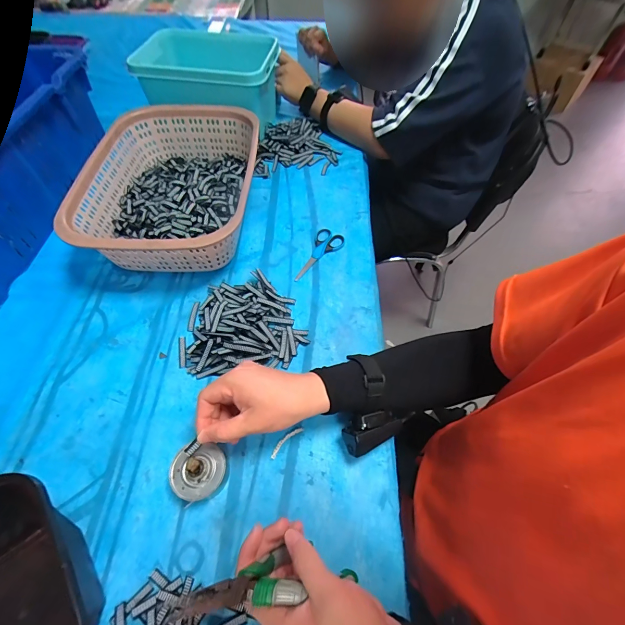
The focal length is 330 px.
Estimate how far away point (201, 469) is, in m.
0.346
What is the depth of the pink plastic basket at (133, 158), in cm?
56.3
